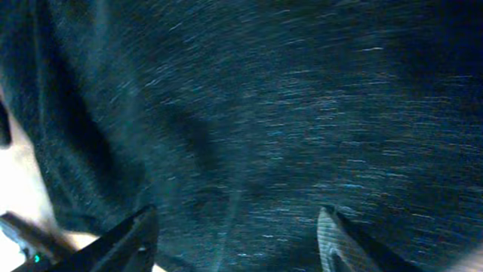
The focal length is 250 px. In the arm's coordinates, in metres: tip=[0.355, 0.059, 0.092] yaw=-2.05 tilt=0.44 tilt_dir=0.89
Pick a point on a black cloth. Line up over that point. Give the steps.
Black cloth: at (238, 112)
Going straight down, the gripper lands at: (297, 141)
Offset right in the picture ≈ -0.049 m
Offset up in the picture ≈ 0.015 m
Picture right, in the arm's axes = (cos(yaw), sin(yaw)) = (cos(-2.05), sin(-2.05)) = (-0.461, -0.887)
Picture up, in the arm's axes = (-sin(yaw), cos(yaw)) = (0.887, -0.461)
Move = offset right * picture right + offset up * picture up = -0.049 * (-0.461, -0.887) + 0.015 * (0.887, -0.461) = (0.036, 0.037) m
New position = tip + move = (0.355, 0.059) + (0.036, 0.037) = (0.391, 0.096) m
Length of the move = sqrt(0.036^2 + 0.037^2) = 0.052 m
Lined up before the move (within 0.02 m)? 0.052 >= 0.02, so no
